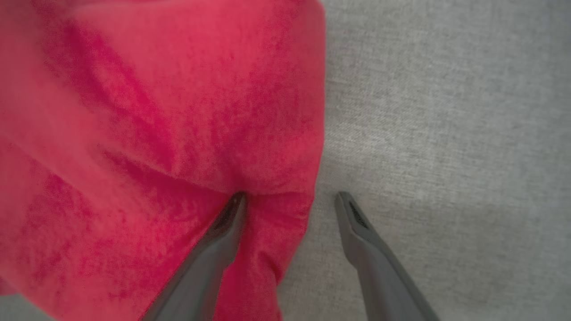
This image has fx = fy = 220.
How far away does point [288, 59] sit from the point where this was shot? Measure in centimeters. About 9.1 cm
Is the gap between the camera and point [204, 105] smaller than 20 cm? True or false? True
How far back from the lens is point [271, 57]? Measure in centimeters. About 9.1 cm
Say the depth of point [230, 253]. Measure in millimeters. About 83 mm
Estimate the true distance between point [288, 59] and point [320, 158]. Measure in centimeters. About 4.3 cm
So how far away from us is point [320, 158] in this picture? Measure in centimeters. About 9.2 cm
